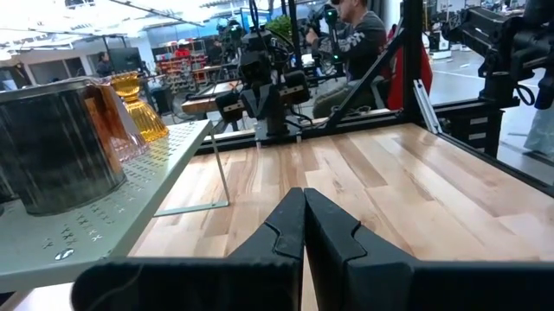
Would you say the shelf leg @ 220,204 is left or right of the gripper? Reply in plain English. Answer: My answer: left.
How far is it, along the gripper's heading, from the fingertips to the shelf leg @ 220,204? Round it. Reply in plain English. Answer: 0.34 metres in the pointing direction.
